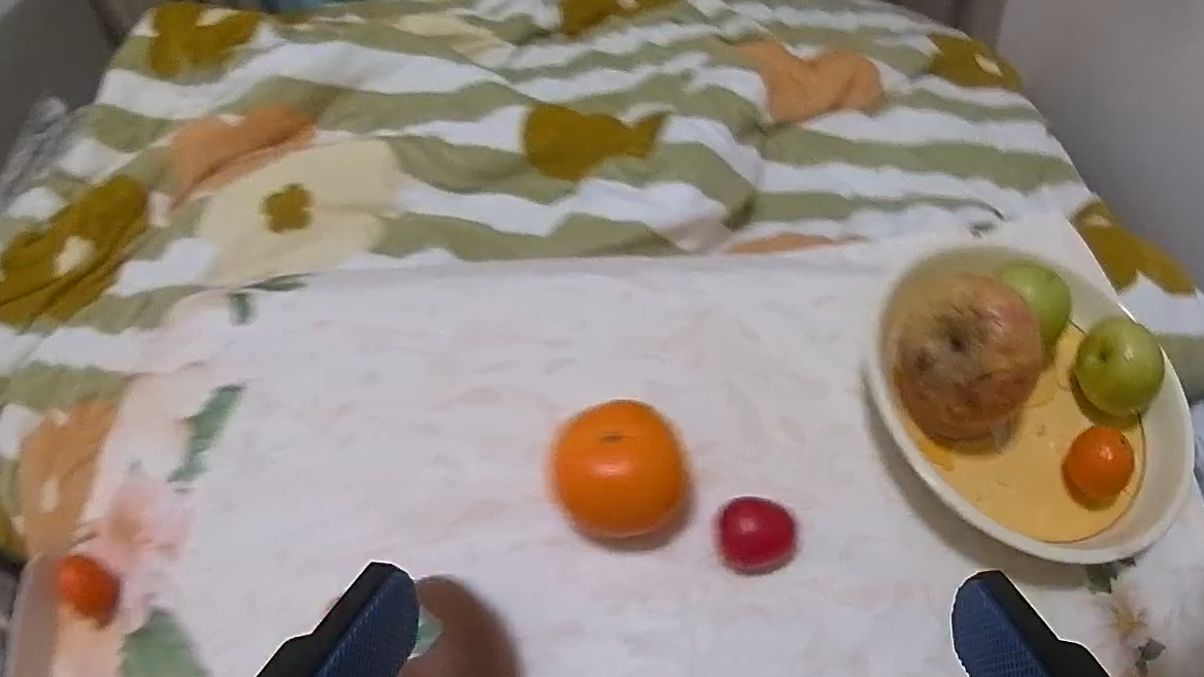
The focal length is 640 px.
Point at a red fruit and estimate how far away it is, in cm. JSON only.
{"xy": [756, 533], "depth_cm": 25.0}
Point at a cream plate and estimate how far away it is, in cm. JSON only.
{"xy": [1163, 481], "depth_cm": 26.5}
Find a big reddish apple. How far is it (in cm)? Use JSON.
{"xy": [969, 358], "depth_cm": 25.8}
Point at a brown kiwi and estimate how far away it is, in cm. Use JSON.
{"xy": [462, 662], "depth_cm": 20.0}
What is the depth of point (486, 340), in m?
0.33
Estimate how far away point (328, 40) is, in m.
0.70
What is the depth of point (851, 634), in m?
0.25
